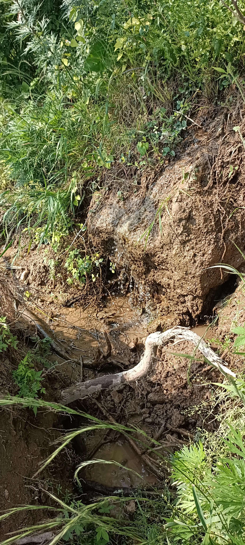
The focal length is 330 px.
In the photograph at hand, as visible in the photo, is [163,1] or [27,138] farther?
[27,138]

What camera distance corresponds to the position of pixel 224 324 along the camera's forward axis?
2.58m

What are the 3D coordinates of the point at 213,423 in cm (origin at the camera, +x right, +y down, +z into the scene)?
(63, 105, 232)

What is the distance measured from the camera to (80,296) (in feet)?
11.8

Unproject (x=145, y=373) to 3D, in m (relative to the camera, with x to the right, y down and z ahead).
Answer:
(0.18, 0.80, 2.66)

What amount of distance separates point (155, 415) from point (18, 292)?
200cm

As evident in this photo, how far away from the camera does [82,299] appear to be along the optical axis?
3592 millimetres

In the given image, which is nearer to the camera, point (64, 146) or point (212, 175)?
point (212, 175)

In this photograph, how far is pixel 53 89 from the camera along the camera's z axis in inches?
144

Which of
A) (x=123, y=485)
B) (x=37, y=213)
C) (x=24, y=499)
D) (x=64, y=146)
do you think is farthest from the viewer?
(x=37, y=213)

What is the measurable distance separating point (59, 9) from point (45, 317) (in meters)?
3.26

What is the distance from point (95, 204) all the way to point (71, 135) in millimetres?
702

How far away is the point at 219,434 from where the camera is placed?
1998 mm

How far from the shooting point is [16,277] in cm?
390

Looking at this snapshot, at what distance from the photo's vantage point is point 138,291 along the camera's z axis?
335cm

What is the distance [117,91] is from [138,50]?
0.38 meters

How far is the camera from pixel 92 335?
3.37 metres

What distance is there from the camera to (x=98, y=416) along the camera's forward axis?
2.71 metres

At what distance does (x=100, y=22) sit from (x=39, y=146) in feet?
4.01

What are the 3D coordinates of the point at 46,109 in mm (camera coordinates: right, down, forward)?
(-752, -1616, 3334)

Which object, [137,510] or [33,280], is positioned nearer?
[137,510]

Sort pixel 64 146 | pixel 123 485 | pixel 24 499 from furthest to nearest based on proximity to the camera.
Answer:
pixel 64 146 → pixel 123 485 → pixel 24 499

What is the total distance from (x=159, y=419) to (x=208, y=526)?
151cm
